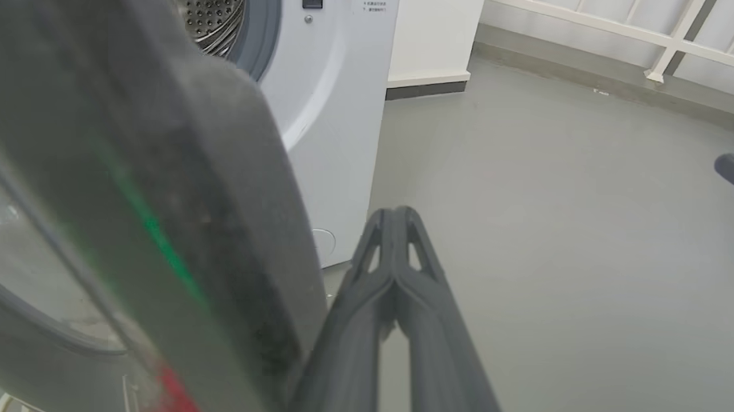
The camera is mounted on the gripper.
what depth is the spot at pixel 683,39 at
I'd say 147.5 centimetres.
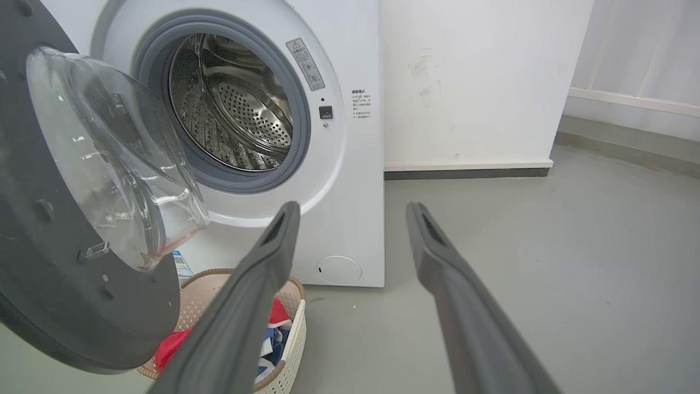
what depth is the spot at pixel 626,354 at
I'd say 52.4 centimetres.
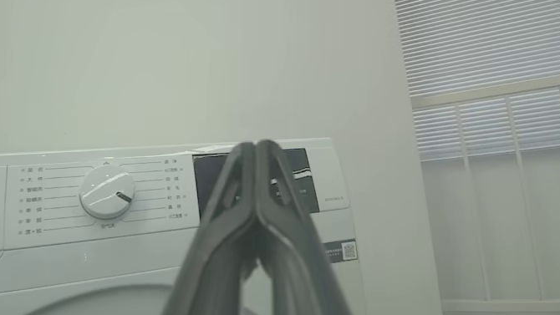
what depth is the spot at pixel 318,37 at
I'd say 117.9 centimetres.
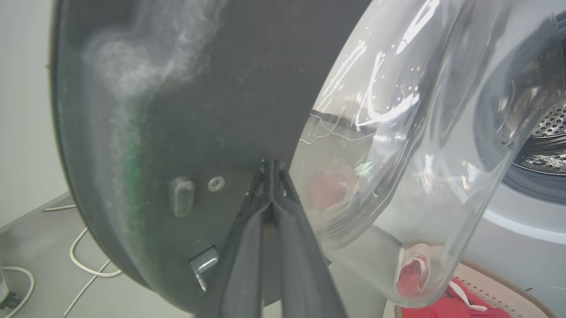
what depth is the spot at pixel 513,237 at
I'd say 41.8 centimetres.
